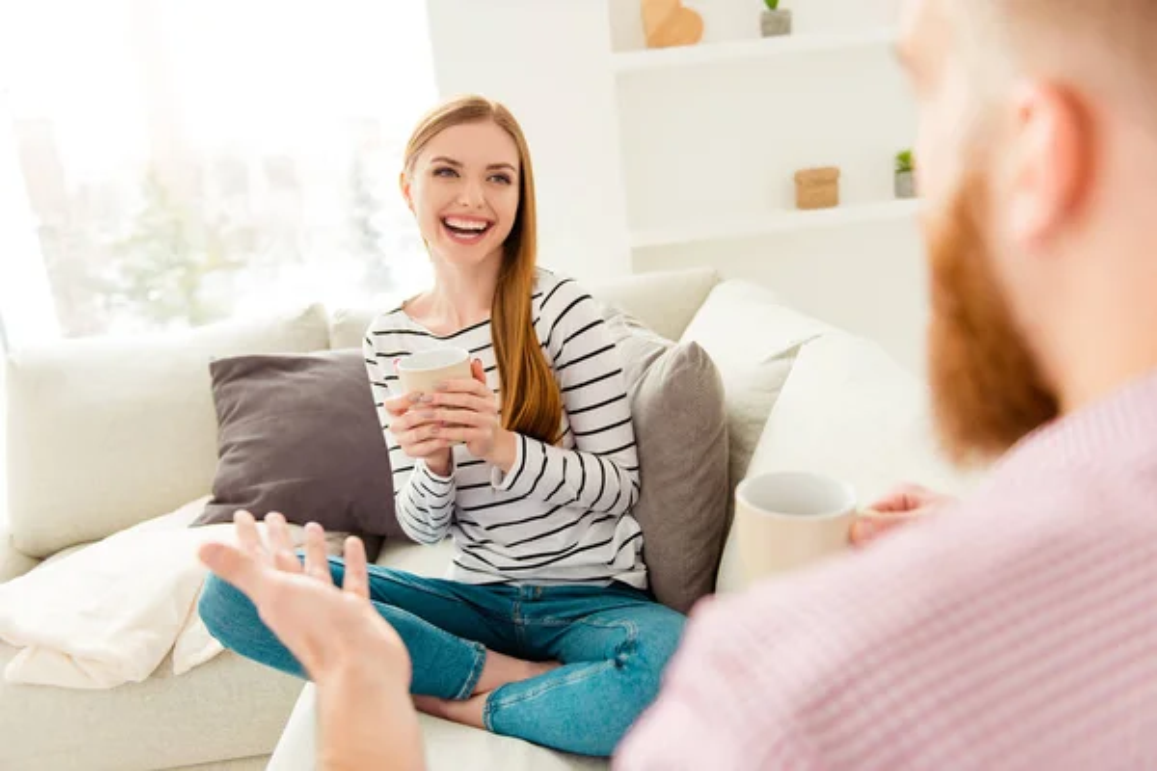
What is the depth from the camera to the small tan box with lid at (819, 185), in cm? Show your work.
Edge pixels: (794, 187), (839, 187)
True size across the line of sight ≈ 13.1 cm
Apparent size = 839 - 794 = 45 px
Focal length ≈ 970 px
Distance = focal length × true size / apparent size = 970 × 13.1 / 45 = 282.4 cm
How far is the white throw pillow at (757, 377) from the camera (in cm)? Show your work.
Edge pixels: (825, 323), (731, 485)
True size across the line of sight ≈ 34.4 cm
Apparent size = √((825 - 731)² + (485 - 323)²) = 187 px
Distance = focal length × true size / apparent size = 970 × 34.4 / 187 = 178.4 cm
